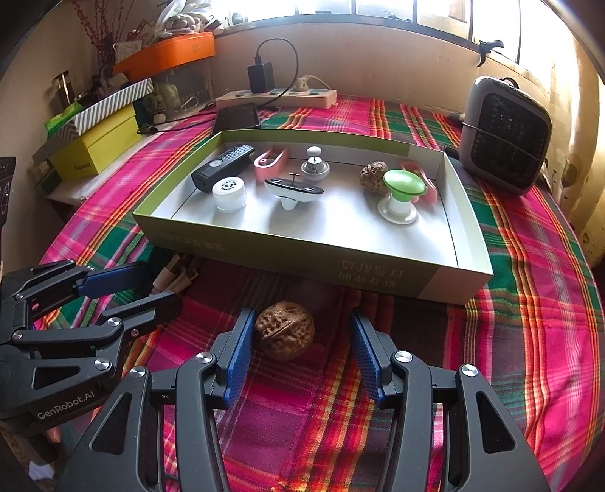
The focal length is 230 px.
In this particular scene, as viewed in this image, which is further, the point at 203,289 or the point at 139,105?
the point at 139,105

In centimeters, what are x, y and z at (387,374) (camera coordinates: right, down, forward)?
(3.0, 4.2, 7.0)

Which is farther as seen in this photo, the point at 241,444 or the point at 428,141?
the point at 428,141

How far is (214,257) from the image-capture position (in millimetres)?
150

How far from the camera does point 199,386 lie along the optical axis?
61 mm

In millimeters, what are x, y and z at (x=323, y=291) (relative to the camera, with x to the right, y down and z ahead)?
(13, 22, 137)

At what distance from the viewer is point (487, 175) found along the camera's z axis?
20.3 centimetres

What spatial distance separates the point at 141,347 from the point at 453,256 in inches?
8.92

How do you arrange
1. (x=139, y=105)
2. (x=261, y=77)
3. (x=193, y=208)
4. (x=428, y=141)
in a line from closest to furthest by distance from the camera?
(x=193, y=208)
(x=428, y=141)
(x=261, y=77)
(x=139, y=105)

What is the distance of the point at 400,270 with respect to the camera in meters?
0.11

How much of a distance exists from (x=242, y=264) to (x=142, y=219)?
0.277 feet

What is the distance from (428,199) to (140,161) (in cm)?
40.5

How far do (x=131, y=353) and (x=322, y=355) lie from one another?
4.84 inches

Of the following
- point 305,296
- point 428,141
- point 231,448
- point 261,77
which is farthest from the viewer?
point 261,77

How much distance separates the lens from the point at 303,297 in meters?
0.14

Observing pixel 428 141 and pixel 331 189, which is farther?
pixel 428 141

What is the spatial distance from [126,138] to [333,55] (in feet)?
1.65

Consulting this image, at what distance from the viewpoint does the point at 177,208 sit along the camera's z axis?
0.623 ft

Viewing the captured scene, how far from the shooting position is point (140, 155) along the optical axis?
1.014ft

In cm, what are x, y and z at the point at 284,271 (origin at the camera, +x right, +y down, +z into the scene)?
(-1.0, 1.0, 14.0)

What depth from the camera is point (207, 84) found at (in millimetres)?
480

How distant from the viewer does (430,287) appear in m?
0.12

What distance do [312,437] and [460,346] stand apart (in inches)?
3.87
